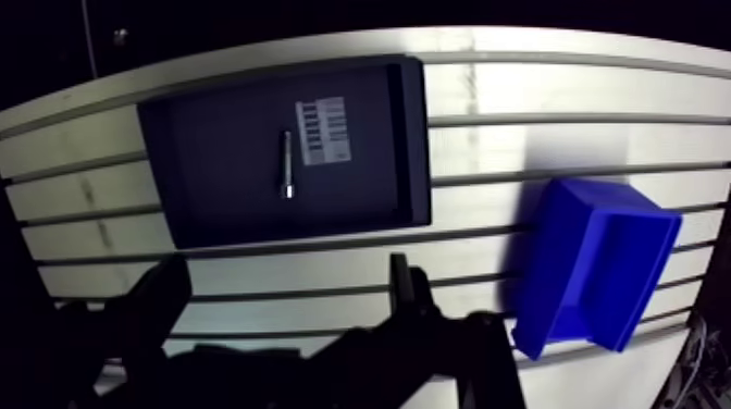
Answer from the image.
Input: Locate the white label in 3D relative to the camera. Output x, y, z in mm, where the axes are x right, y down, z forward.
Output: (-29, -76, 300)
